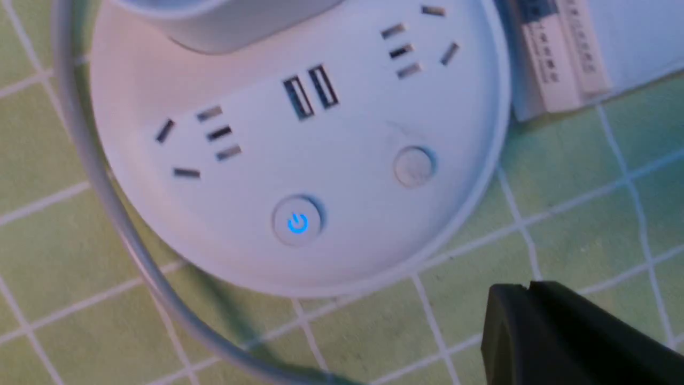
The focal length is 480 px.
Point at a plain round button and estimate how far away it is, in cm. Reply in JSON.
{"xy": [413, 167], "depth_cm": 15.8}
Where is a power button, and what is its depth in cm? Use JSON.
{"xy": [297, 220], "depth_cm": 15.5}
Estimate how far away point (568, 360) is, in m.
0.088
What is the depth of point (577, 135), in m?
0.196
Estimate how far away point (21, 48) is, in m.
0.170
